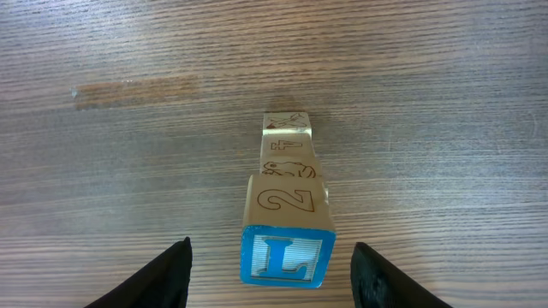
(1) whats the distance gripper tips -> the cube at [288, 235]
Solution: 10 mm
